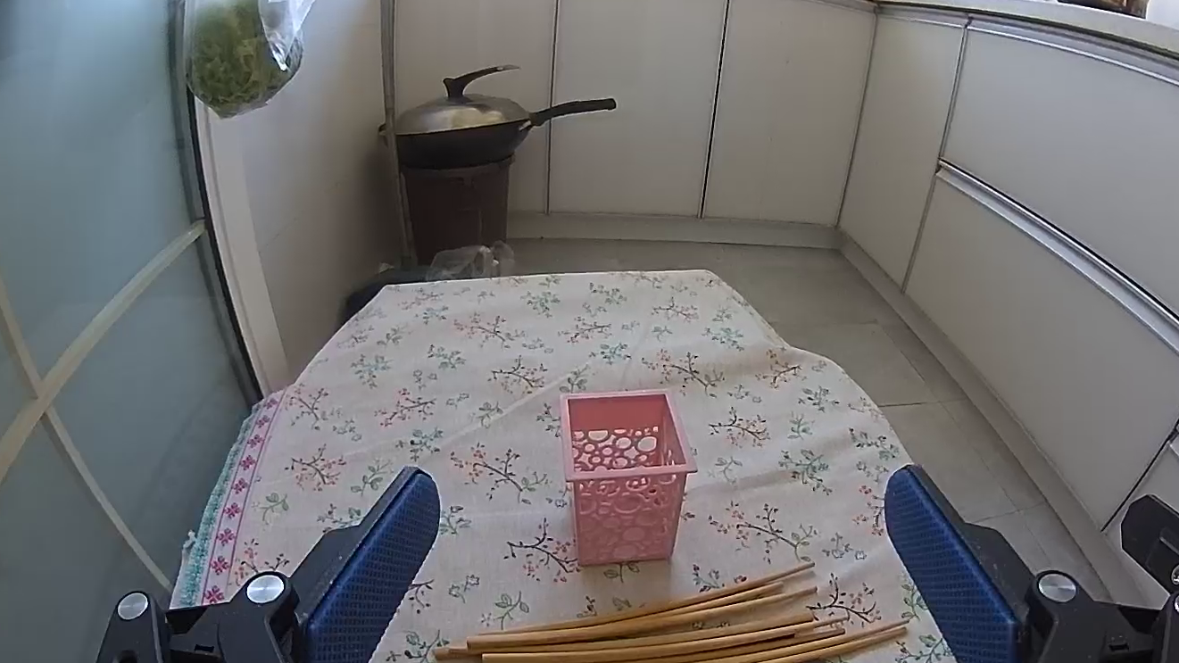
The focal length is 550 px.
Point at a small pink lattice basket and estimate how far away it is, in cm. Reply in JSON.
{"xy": [627, 448], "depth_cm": 39.5}
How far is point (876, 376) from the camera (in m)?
1.07
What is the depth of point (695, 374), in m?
0.56
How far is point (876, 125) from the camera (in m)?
1.29
